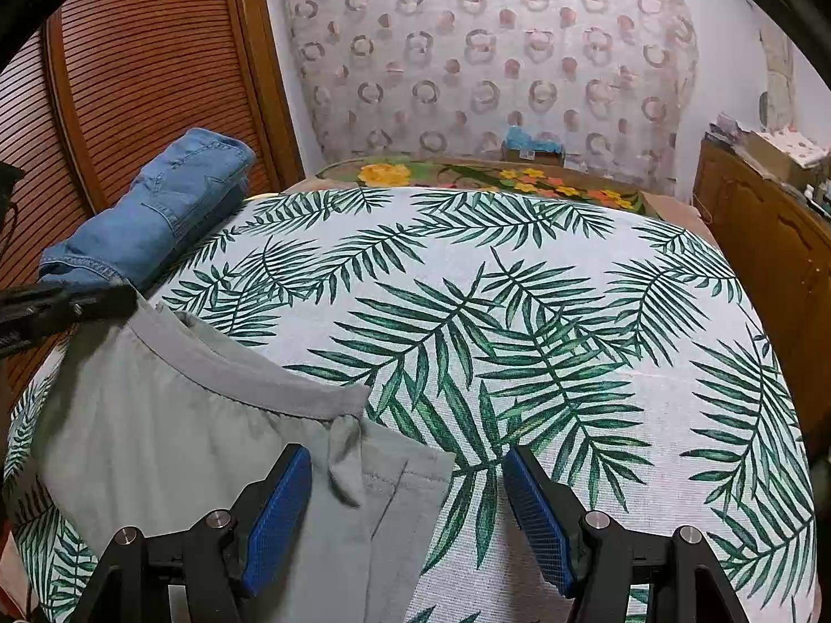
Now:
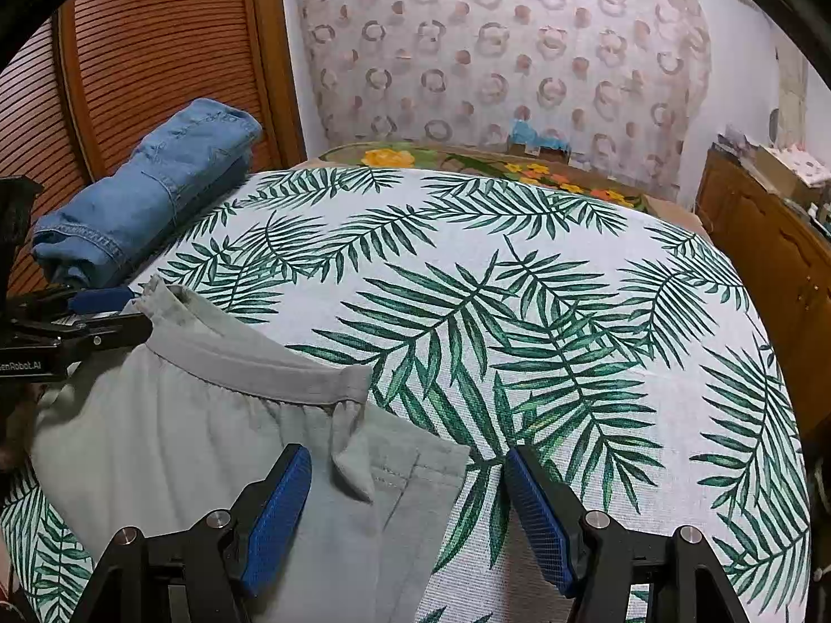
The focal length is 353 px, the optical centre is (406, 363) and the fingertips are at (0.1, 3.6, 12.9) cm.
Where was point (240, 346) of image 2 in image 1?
[240, 363]
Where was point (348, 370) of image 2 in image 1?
[345, 388]
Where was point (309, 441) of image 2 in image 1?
[309, 446]
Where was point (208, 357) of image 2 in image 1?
[207, 365]
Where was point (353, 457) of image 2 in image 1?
[347, 467]
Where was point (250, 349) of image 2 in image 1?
[249, 366]
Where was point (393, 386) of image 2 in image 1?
[383, 400]
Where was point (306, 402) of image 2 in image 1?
[305, 416]
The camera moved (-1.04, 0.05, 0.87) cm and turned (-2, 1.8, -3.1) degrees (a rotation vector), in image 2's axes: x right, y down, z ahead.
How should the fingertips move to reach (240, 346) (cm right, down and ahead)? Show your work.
Same point in image 1: (240, 363)
Lens distortion: small
Corrected for the turn = (240, 363) rotated by (2, -1.8, 3.1) degrees = (227, 341)
Disparity in x = 227 - 240 = -13 px
Pixels from centre = 227 - 406 = -179 px
Depth = (focal length * move right - pixels from centre * move ahead) / disparity = (353 * (-1.04) - (-179) * 0.87) / (-13) = (-367.12 - (-155.73)) / (-13) = -211.39 / (-13) = 16.3 cm
Right of the camera: about -8.4 cm
Down from the camera: about -0.9 cm
Offset = (right, down, depth) - fingertips = (-8.4, -0.9, 16.3) - (0.1, 3.6, 12.9) = (-8.5, -4.5, 3.4) cm
Would the fingertips close on that exact spot? no
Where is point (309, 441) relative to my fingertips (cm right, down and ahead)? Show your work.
Same point in image 1: (309, 446)
Lens distortion: too large to triangulate
Estimated depth: about 12.8 cm
Right of the camera: about -3.7 cm
Down from the camera: about 3.0 cm
Offset = (right, down, depth) - fingertips = (-3.7, 3.0, 12.8) - (0.1, 3.6, 12.9) = (-3.8, -0.6, -0.1) cm
Would the fingertips close on that exact spot? maybe
